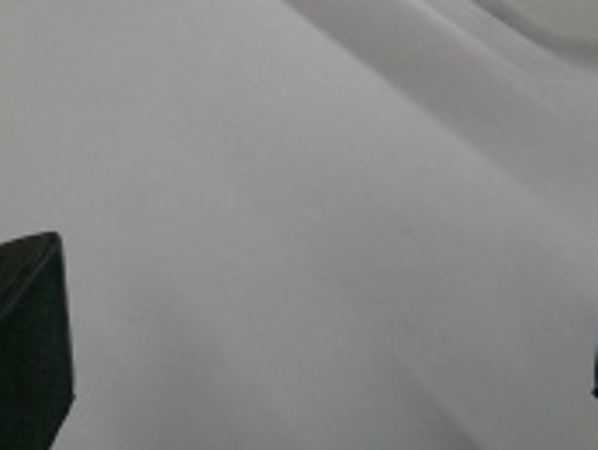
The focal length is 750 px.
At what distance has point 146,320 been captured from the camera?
0.145 meters

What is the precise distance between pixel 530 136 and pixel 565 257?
0.101ft

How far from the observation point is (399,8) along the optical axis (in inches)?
7.44

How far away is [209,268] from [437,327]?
0.046 m

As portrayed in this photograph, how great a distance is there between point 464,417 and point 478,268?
0.030 m

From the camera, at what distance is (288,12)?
19.1 centimetres

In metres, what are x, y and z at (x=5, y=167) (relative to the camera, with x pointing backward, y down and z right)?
(-0.167, -0.013, -0.067)

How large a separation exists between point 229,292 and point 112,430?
3.4 cm

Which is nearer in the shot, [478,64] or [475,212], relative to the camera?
[475,212]

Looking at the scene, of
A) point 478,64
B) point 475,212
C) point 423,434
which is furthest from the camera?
point 478,64

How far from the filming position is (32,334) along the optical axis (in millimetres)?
83

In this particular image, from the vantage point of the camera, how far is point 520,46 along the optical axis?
0.180 metres

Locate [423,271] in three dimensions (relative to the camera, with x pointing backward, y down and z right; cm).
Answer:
(-14.8, 0.9, 2.4)

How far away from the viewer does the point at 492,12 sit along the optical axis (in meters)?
0.185

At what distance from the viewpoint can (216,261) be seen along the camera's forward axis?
0.496ft

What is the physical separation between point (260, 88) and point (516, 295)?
2.96 inches

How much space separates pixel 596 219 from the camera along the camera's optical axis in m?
0.152

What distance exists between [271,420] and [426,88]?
0.085m

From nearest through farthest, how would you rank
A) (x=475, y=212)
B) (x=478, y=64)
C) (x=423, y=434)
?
(x=423, y=434), (x=475, y=212), (x=478, y=64)

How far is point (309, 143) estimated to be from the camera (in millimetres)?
167

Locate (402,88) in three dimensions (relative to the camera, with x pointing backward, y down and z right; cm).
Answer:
(-17.4, -3.2, 2.4)

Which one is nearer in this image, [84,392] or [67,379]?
[67,379]
